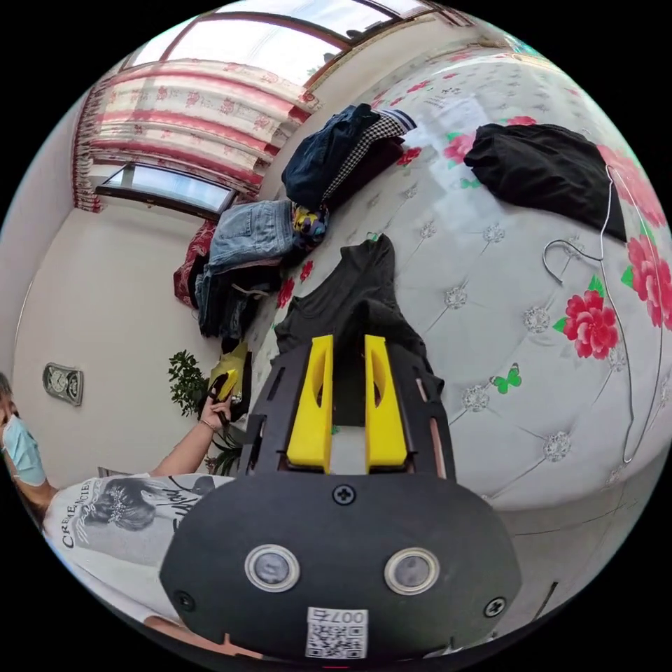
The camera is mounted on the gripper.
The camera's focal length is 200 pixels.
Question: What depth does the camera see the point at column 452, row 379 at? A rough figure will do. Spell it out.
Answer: nine inches

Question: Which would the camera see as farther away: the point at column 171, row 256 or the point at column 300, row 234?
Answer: the point at column 171, row 256

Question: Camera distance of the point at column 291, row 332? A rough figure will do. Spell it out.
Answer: twenty-four inches

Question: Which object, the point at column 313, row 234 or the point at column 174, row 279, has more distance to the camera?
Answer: the point at column 174, row 279

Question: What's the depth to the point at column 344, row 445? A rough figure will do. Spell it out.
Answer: thirteen inches

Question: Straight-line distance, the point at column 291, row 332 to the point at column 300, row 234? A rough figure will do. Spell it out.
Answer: twelve inches

